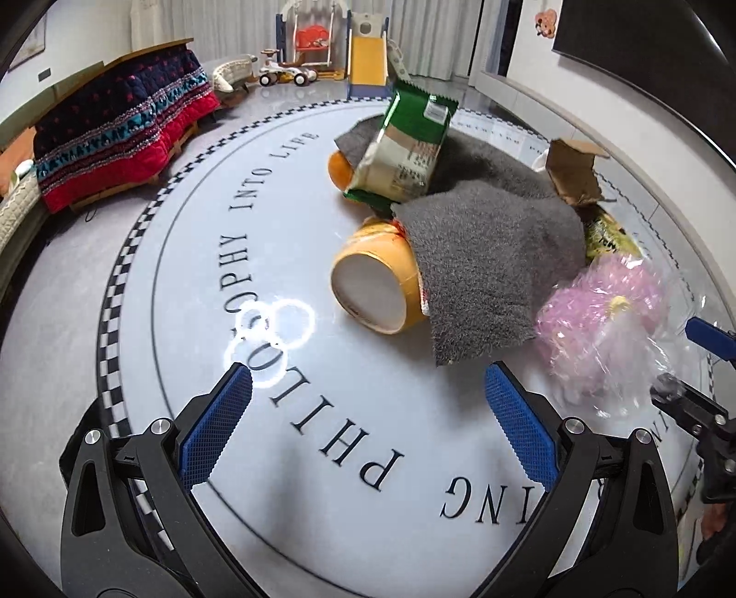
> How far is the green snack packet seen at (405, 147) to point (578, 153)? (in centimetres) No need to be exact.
17
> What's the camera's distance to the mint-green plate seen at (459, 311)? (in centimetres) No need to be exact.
mint-green plate not visible
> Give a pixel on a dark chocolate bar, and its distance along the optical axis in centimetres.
not visible
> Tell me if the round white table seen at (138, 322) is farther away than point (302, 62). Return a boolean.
false
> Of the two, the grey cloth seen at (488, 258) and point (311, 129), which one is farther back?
point (311, 129)
